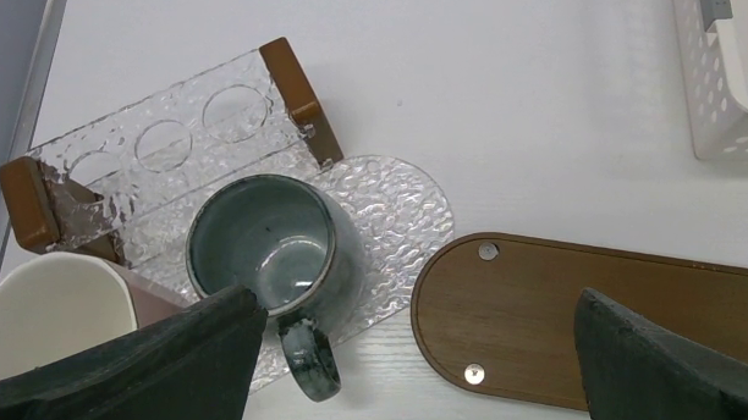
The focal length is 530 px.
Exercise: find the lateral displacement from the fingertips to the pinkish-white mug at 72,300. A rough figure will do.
Left: 7 inches.
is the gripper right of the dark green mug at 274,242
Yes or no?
Yes.
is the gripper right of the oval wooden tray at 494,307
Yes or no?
No.
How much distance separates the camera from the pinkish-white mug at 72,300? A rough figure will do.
10 inches.
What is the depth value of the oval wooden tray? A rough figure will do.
13 inches.
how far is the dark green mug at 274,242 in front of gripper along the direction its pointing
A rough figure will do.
5 inches.
